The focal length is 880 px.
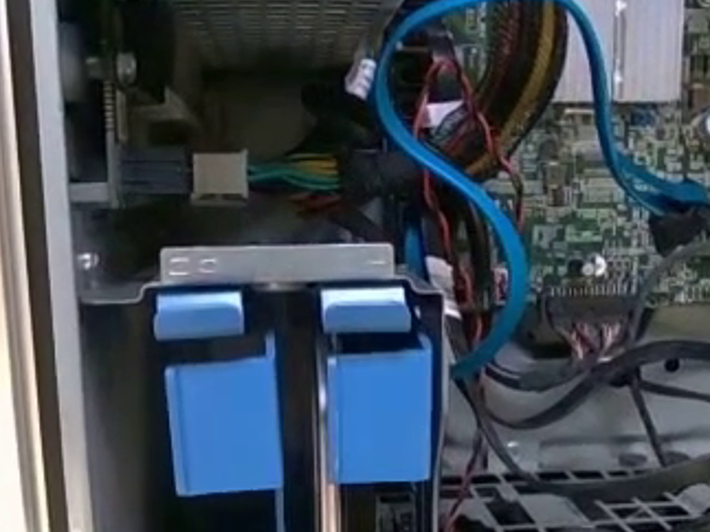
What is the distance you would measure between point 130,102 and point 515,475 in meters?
0.196

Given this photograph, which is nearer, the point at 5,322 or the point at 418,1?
the point at 418,1

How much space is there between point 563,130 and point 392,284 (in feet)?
0.528

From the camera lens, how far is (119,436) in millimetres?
183

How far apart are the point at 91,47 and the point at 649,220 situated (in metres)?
0.211

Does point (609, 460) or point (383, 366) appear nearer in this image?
point (383, 366)

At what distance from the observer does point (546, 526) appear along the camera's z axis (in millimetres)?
261

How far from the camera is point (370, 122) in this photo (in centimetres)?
26.8

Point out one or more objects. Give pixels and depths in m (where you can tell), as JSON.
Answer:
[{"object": "disk", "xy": [379, 396], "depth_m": 0.168}, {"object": "blue cable", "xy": [453, 174]}]

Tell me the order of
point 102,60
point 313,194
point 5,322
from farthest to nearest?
point 5,322 > point 313,194 > point 102,60

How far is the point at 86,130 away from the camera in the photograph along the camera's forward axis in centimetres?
17.1

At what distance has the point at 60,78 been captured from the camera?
0.149 m

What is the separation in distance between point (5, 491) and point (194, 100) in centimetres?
16.4

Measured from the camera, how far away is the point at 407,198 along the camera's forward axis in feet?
0.822

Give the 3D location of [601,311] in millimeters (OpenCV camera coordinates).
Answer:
(87, 16, 310)

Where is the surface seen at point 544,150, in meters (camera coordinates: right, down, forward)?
(0.065, -0.039, 0.306)

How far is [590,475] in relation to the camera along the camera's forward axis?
316 mm

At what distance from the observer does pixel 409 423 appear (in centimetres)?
16.9
